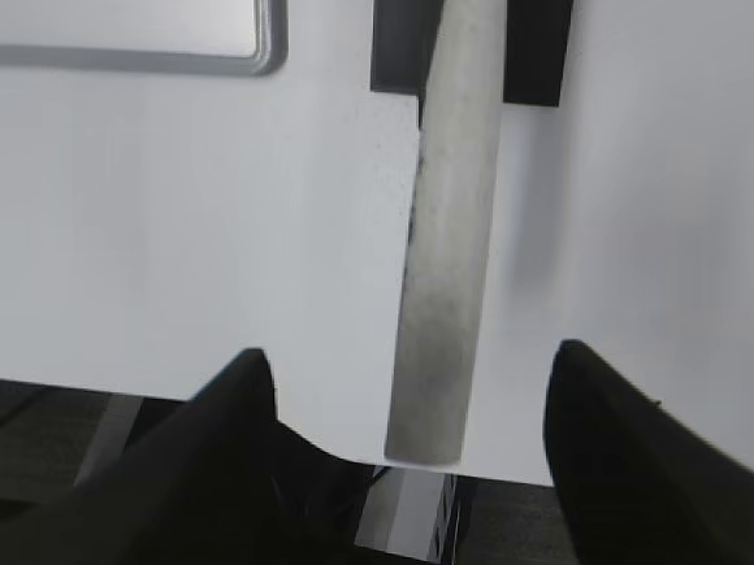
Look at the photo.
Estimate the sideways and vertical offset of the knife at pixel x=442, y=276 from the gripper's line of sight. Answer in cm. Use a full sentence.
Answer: The alignment correction needed for the knife at pixel x=442, y=276 in the tool frame is 0.7 centimetres to the right and 1.3 centimetres up.
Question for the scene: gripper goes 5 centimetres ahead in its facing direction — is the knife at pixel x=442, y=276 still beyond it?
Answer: no
